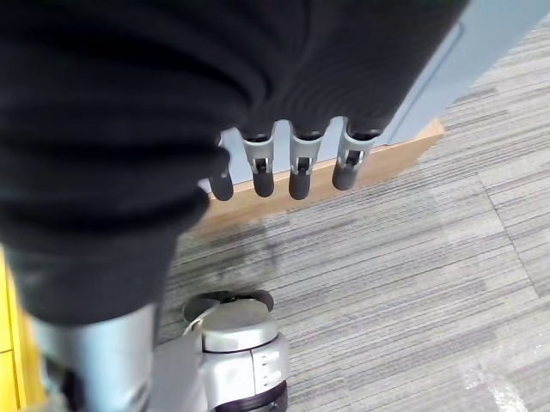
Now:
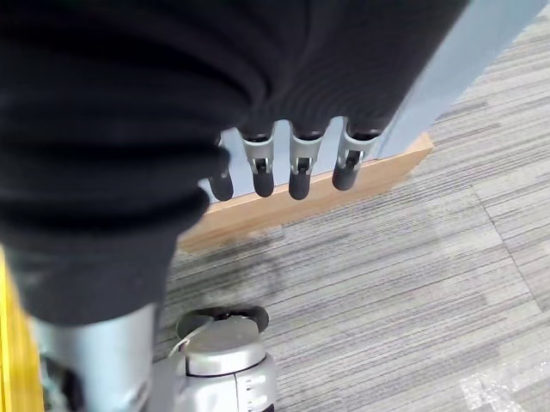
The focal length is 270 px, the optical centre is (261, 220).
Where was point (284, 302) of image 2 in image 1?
[288, 286]
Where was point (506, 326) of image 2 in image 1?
[504, 311]
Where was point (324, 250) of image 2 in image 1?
[328, 236]
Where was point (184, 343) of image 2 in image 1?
[197, 323]
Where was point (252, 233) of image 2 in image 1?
[257, 218]
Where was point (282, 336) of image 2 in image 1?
[286, 319]
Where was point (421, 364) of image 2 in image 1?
[420, 346]
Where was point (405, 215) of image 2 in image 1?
[409, 201]
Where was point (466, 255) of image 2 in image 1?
[468, 242]
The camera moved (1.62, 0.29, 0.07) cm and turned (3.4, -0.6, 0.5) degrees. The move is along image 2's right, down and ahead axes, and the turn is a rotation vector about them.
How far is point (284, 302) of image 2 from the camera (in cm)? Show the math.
Same point in image 1: (288, 286)
Lens distortion: small
With the camera's turn undone = (288, 286) rotated by (-3.4, 0.6, -0.5) degrees = (292, 303)
Parallax in x = 292 − 284 = 8 px, too small to triangulate
Estimated depth ≈ 54.0 cm
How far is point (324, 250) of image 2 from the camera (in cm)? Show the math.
Same point in image 1: (328, 236)
Lens distortion: small
With the camera's turn undone = (328, 236) rotated by (-3.4, 0.6, -0.5) degrees = (332, 252)
Parallax in x = 332 − 324 = 8 px, too small to triangulate
Estimated depth ≈ 55.8 cm
